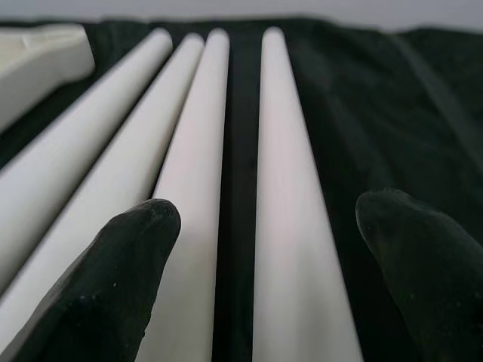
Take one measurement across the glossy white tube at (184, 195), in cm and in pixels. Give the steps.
Actual span ≈ 3.3 cm
Opposite edges: (154, 194), (218, 198)
Apparent span = √((218 − 154)² + (198 − 194)²) = 64 px
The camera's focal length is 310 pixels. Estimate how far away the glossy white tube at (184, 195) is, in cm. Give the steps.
Distance = focal length × actual span ÷ apparent span = 310 × 3.3 ÷ 64 = 16.0 cm
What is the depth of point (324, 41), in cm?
36.5
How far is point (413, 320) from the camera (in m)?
0.070
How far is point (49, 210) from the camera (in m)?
0.148
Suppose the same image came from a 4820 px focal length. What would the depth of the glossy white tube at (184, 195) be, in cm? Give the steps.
Distance = focal length × actual span ÷ apparent span = 4820 × 3.3 ÷ 64 = 248.5 cm
